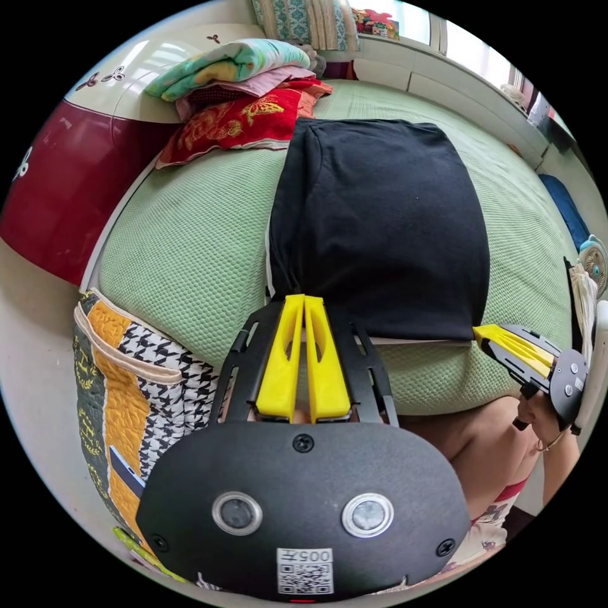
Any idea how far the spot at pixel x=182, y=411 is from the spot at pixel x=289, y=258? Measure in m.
roughly 0.268 metres

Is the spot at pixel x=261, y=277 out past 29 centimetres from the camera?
no

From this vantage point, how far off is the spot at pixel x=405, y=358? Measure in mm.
The camera is 194 millimetres from the spot at pixel x=405, y=358.

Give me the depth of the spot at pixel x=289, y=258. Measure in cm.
Close to 16.3 centimetres.

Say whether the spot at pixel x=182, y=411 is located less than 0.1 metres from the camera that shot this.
no

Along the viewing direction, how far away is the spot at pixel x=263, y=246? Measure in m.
I'd estimate 0.227 metres.

